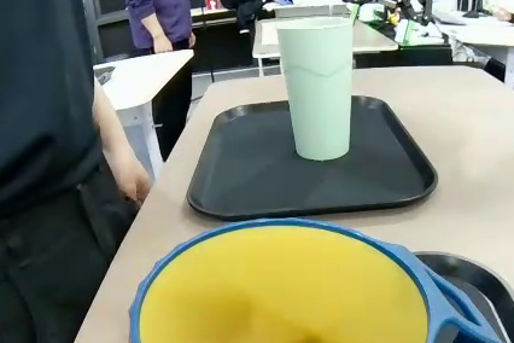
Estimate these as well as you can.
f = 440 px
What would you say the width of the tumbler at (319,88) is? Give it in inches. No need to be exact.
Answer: Approx. 3 in
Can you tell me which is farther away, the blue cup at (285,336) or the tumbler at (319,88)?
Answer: The tumbler
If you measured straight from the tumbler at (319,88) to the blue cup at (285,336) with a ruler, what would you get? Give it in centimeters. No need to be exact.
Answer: Approx. 37 cm
